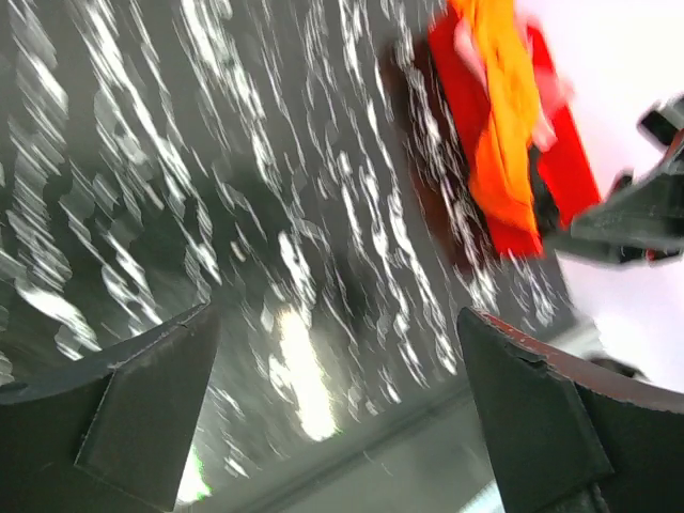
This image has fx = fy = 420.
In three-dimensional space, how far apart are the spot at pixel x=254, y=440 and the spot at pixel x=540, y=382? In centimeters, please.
~34.0 cm
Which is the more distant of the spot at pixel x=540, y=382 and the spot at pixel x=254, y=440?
the spot at pixel x=254, y=440
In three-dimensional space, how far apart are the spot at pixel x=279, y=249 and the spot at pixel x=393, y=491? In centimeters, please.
~28.7 cm
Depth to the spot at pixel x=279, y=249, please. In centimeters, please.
~43.8 cm
